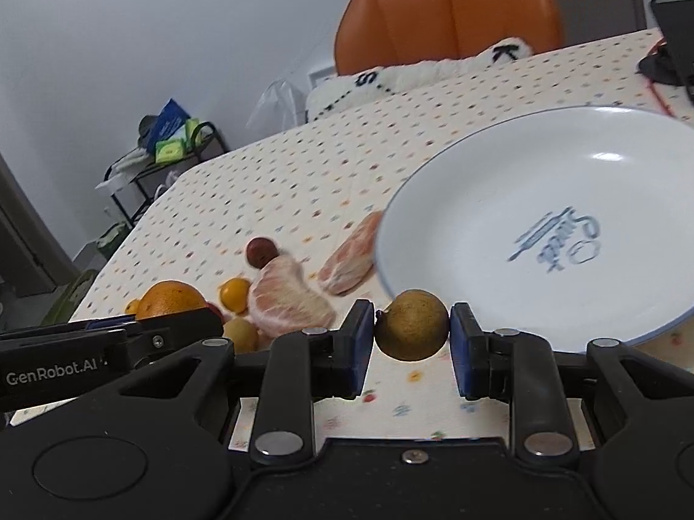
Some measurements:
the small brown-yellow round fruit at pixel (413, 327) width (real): 0.020 metres
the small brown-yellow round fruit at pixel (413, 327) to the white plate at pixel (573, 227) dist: 0.164 metres
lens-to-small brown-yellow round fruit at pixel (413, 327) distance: 0.134 metres
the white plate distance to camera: 0.266 metres
